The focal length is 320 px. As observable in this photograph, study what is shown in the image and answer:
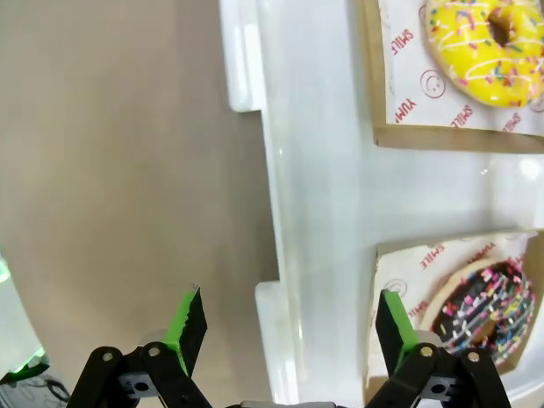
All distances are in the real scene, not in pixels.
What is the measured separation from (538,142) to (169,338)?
0.768 feet

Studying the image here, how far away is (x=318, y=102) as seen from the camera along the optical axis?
6.80 inches

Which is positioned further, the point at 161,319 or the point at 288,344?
the point at 161,319

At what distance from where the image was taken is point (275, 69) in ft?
0.551

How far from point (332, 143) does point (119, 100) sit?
13.7cm

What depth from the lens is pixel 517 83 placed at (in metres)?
0.134

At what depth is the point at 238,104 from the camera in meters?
0.156

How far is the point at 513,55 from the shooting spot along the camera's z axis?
132mm

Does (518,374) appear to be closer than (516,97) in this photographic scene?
No

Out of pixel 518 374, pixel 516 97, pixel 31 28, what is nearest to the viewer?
pixel 516 97

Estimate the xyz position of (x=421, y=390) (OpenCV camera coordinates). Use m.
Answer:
(0.042, 0.052, 0.071)

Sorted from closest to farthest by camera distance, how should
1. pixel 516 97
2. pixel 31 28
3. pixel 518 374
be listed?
pixel 516 97 → pixel 31 28 → pixel 518 374

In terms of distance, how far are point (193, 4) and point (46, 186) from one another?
16.7 cm

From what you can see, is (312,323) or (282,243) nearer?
(282,243)

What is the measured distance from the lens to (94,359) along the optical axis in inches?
3.35

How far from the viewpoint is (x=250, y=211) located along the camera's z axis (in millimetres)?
196

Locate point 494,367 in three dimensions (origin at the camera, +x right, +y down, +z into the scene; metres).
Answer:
(0.069, 0.050, 0.071)

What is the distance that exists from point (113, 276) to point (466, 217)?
25.4 cm

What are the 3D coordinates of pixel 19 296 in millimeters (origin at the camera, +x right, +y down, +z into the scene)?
(-242, 87, 226)

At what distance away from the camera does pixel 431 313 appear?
0.183 metres

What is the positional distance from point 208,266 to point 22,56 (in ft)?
0.734

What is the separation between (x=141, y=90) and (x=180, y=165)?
0.055m

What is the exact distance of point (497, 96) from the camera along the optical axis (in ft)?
0.464
